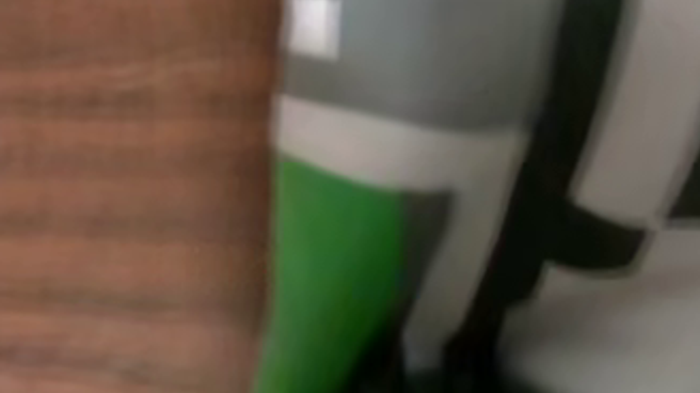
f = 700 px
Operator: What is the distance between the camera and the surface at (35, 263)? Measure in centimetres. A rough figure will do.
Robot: 12
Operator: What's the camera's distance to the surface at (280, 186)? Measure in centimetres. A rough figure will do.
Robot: 10
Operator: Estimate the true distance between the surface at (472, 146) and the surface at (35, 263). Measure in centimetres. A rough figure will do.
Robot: 8
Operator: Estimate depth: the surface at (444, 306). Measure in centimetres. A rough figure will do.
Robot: 9
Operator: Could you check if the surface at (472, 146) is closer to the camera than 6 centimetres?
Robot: no
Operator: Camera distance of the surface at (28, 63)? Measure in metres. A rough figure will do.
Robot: 0.12
